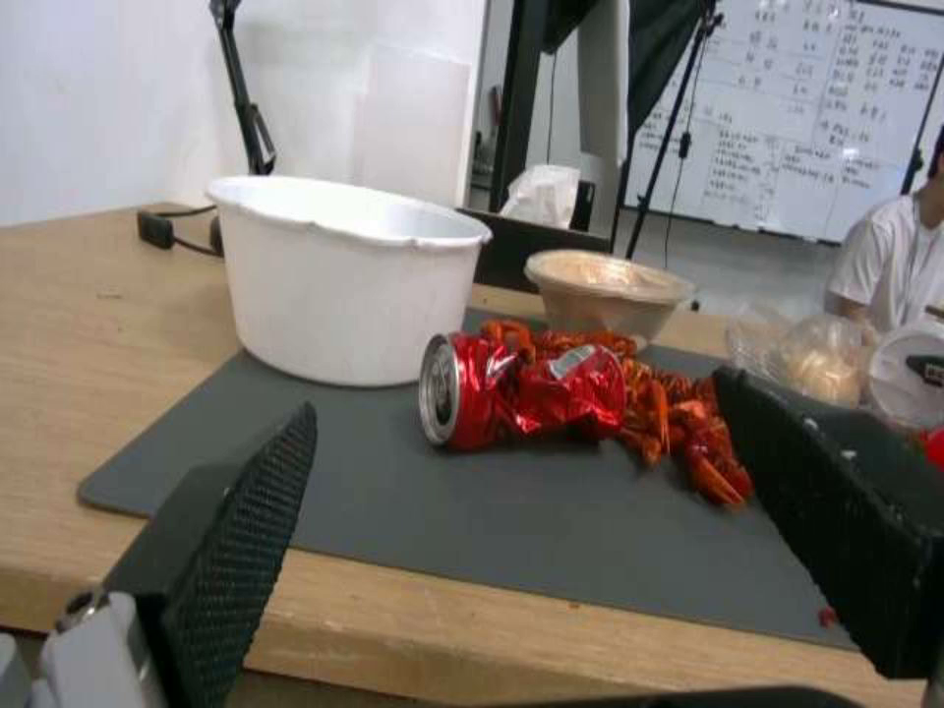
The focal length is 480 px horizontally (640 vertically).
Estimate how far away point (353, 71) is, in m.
0.729
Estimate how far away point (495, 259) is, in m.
0.689
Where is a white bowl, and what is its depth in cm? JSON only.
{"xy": [591, 291], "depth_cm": 42.7}
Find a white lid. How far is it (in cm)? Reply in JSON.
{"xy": [900, 391], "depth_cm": 45.1}
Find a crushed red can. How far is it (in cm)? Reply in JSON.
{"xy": [483, 396], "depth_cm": 27.9}
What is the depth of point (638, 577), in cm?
22.7
